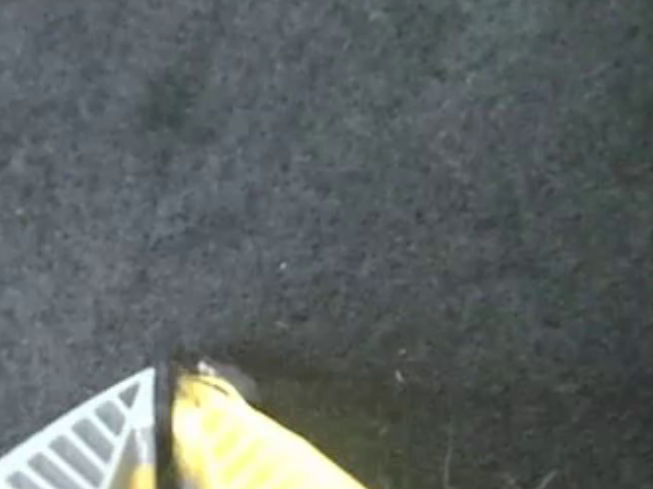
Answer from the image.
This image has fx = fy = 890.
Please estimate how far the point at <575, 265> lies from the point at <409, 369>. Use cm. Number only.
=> 2.6
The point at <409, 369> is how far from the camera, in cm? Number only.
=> 12.5
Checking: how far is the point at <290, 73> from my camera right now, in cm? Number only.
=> 11.9
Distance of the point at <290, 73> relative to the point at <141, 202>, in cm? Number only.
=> 2.6
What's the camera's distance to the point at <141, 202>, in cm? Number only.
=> 11.9
